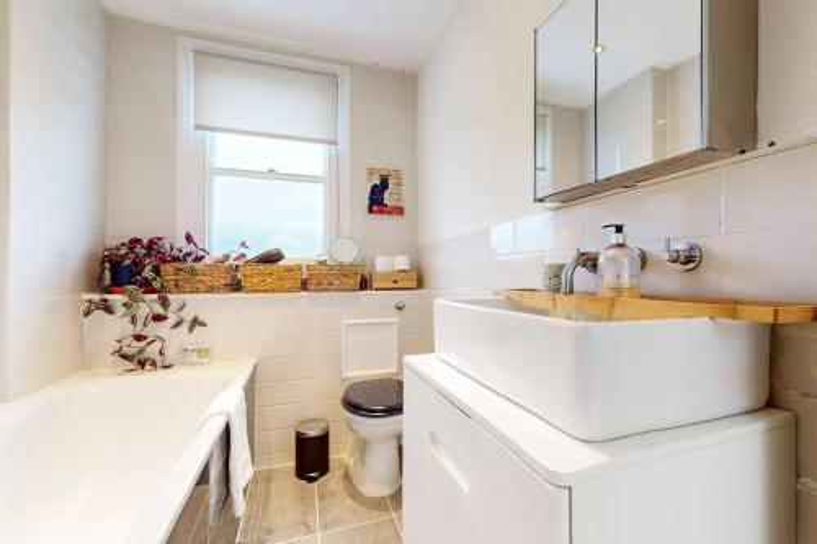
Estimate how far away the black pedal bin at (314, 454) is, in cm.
188.5
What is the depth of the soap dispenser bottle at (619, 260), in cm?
80.5
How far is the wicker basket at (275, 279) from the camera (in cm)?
202.1
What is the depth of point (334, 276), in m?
2.11
